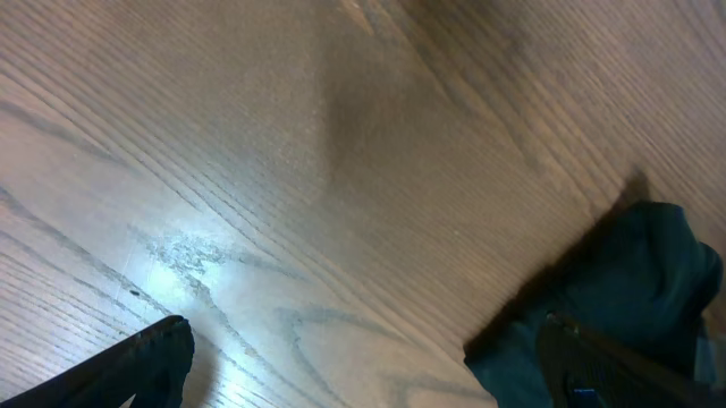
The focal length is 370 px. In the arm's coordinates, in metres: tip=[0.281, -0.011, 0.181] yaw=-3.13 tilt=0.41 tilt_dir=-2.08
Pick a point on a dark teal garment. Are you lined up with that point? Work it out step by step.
Dark teal garment: pixel (635, 296)
Where the gripper would land: (309, 222)
Offset right in the image ≈ 0.277 m
Offset up in the image ≈ -0.065 m
Image right, in the arm's axes = (cos(yaw), sin(yaw)) = (cos(-3.13), sin(-3.13)) = (-1.000, -0.012)
Image up, in the arm's axes = (-sin(yaw), cos(yaw)) = (0.012, -1.000)
Move = offset right * image right + offset up * image up = 0.277 * (-1.000, -0.012) + (-0.065) * (0.012, -1.000) = (-0.278, 0.062) m
New position = tip + move = (0.281, -0.011) + (-0.278, 0.062) = (0.003, 0.051) m
Distance to move = sqrt((-0.278)^2 + 0.062^2) = 0.285 m
Lined up (within 0.02 m)? 0.285 >= 0.02, so no
